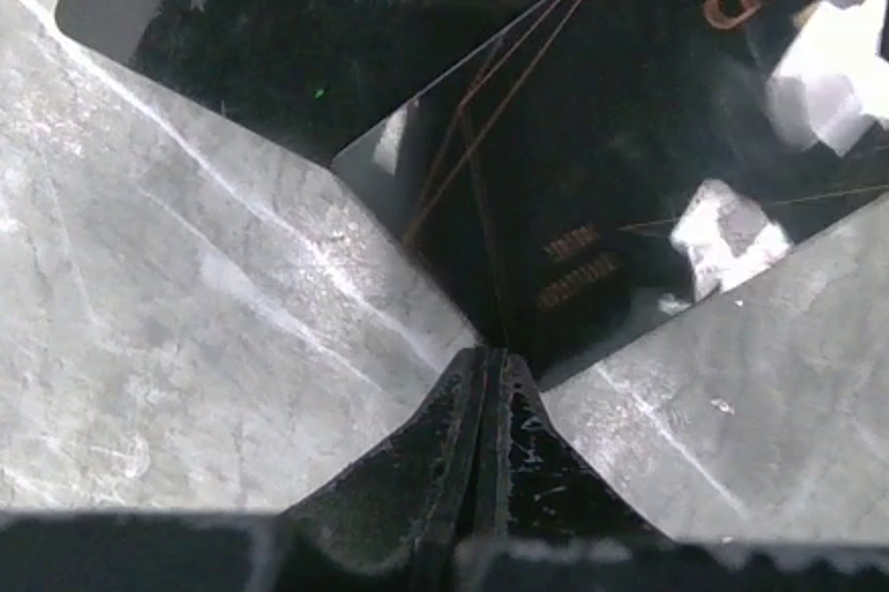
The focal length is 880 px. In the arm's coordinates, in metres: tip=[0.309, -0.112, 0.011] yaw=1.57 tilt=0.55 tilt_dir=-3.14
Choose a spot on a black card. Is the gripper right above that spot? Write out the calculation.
Black card: pixel (595, 131)
Spot straight below the gripper: (495, 362)
Error right in the picture: about 0.015 m
Error up in the picture: about 0.041 m
Picture right, in the arm's axes = (cos(yaw), sin(yaw)) = (cos(1.57), sin(1.57)) = (0.001, 1.000)
Picture up, in the arm's axes = (-sin(yaw), cos(yaw)) = (-1.000, 0.001)
Move = error right * picture right + error up * picture up = 0.015 * (0.001, 1.000) + 0.041 * (-1.000, 0.001) = (-0.041, 0.015) m
Goal = tip + move = (0.309, -0.112) + (-0.041, 0.015) = (0.268, -0.097) m
Distance to move = sqrt((-0.041)^2 + 0.015^2) = 0.044 m
Lined up (within 0.02 m)? 0.044 >= 0.02, so no
